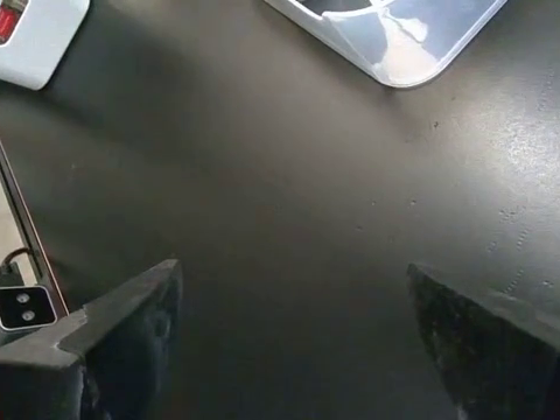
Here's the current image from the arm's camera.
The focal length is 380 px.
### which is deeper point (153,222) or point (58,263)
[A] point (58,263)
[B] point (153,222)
A

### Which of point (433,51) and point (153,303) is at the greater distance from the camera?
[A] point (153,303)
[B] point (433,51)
B

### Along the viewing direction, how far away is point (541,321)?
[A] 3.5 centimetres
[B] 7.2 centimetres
B

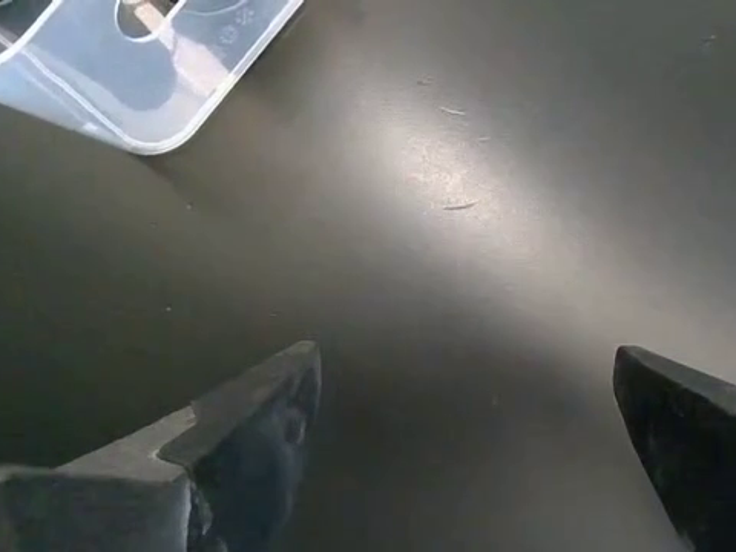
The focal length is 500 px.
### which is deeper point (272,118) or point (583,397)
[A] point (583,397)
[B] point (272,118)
B

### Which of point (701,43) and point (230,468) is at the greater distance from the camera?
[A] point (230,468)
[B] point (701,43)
B

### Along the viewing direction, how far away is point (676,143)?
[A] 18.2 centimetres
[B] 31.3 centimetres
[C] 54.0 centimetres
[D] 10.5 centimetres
A

